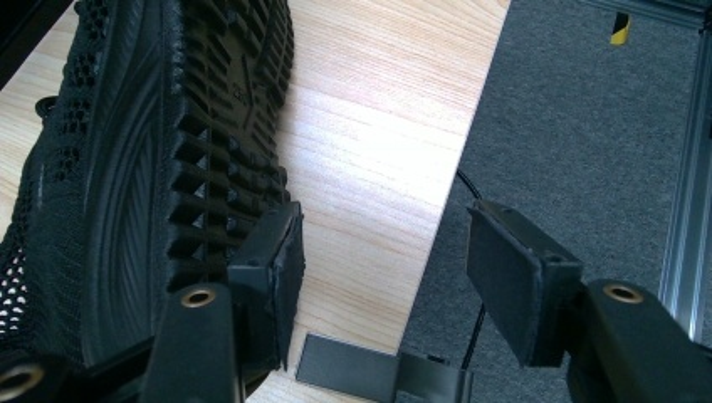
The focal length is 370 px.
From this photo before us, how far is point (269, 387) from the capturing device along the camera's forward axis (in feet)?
0.542

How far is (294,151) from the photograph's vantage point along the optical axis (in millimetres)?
202

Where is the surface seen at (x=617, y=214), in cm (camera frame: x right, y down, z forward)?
(63.4, 3.1, 87.7)

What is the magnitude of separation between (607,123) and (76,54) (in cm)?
113.2

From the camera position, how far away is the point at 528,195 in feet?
2.938

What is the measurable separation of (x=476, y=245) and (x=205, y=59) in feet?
0.360

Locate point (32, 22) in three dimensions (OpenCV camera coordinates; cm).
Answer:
(-19.7, -10.9, 22.2)

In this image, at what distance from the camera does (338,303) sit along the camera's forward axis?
177 mm

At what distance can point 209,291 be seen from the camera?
6.9cm

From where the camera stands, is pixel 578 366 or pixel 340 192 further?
pixel 340 192

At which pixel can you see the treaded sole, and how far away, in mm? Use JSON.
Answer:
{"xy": [209, 126], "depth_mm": 118}

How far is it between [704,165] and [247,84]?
1.194 m

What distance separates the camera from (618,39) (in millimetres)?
1034

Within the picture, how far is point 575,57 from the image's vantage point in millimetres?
1017

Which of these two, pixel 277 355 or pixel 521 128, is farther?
pixel 521 128

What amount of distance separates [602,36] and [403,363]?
1225 mm

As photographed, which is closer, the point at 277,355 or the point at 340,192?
the point at 277,355

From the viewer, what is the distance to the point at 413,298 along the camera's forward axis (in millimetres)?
178
